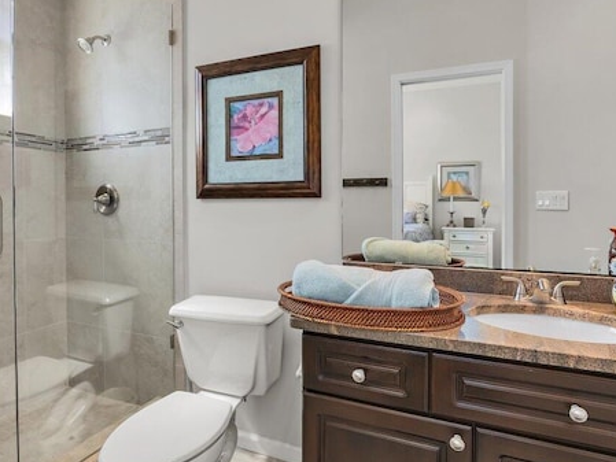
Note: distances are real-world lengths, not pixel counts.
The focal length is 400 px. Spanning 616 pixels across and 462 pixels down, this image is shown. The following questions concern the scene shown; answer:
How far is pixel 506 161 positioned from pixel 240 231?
45.8 inches

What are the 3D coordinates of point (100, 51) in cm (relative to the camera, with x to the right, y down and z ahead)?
(-112, -97, 209)

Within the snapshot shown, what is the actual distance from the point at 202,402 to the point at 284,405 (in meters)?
0.49

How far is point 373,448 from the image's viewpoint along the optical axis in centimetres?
110

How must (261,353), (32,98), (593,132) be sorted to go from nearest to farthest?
(593,132) → (261,353) → (32,98)

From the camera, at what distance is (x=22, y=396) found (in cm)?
186

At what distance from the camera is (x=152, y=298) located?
216 cm

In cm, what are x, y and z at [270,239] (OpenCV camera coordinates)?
(-18, 4, 189)

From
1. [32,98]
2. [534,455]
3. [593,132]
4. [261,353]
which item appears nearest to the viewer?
[534,455]

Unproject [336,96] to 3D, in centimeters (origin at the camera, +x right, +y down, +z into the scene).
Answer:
(12, -58, 173)

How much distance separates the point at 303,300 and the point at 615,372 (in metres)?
0.71

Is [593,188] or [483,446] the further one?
[593,188]

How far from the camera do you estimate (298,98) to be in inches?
70.5

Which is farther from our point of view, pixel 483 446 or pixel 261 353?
pixel 261 353

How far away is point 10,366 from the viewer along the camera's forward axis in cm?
198

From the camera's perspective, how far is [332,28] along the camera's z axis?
1717mm

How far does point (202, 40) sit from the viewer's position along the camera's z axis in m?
1.99

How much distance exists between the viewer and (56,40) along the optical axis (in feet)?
6.75

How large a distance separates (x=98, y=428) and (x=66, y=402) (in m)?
0.22

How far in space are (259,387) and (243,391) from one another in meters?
0.07

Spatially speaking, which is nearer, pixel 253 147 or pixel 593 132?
pixel 593 132

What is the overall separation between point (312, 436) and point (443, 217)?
903 mm

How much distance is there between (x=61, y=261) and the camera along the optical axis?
7.00ft
